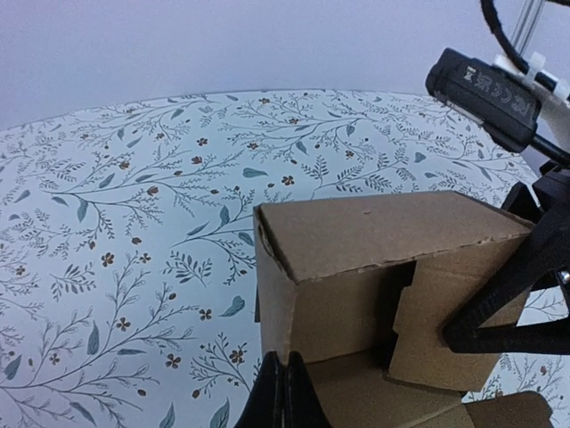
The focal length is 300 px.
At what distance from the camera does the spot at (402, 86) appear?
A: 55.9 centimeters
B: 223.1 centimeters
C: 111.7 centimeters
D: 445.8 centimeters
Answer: A: 55.9 centimeters
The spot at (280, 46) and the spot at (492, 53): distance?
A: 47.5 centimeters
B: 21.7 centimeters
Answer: A: 47.5 centimeters
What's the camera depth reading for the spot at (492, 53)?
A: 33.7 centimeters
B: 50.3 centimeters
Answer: B: 50.3 centimeters
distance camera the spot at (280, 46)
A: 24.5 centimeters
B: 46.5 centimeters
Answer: B: 46.5 centimeters
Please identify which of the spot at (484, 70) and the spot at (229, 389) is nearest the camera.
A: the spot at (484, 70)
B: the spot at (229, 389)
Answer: A: the spot at (484, 70)
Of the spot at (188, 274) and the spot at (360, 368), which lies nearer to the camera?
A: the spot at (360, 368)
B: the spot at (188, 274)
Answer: A: the spot at (360, 368)
